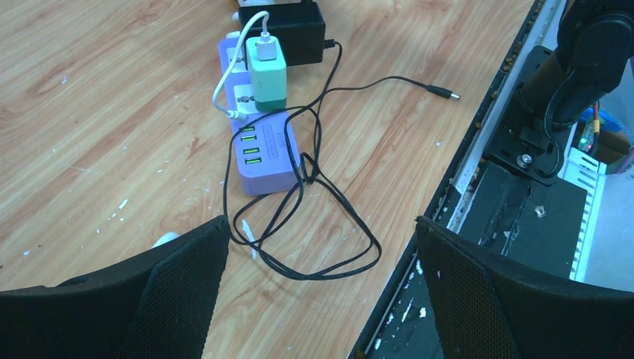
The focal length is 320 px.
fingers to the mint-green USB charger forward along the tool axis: 5.2 in
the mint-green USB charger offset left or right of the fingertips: 1.7 in left
